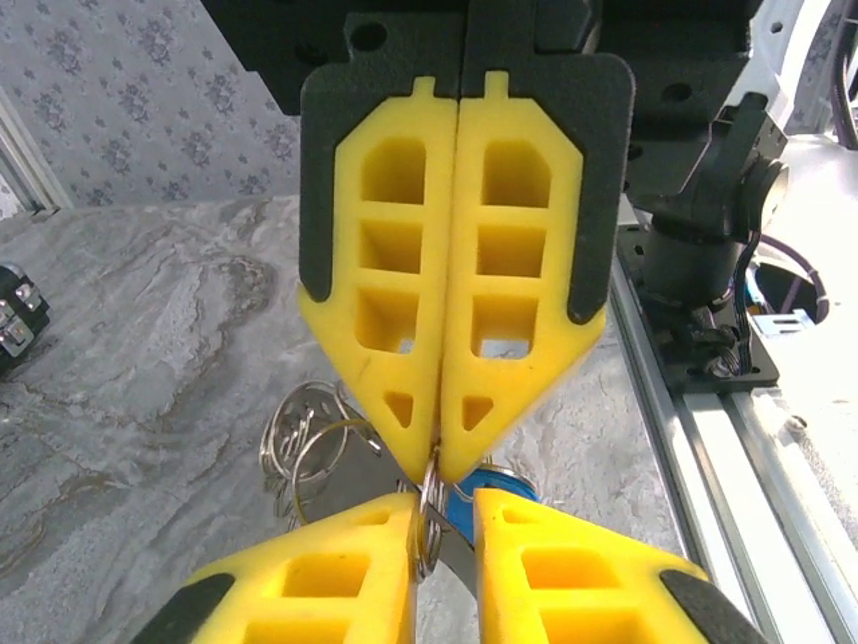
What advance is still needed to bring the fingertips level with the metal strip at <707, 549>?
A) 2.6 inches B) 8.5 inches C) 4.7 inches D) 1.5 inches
C
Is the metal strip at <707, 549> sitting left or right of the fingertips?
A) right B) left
A
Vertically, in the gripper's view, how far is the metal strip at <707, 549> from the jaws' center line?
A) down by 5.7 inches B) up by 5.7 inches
A
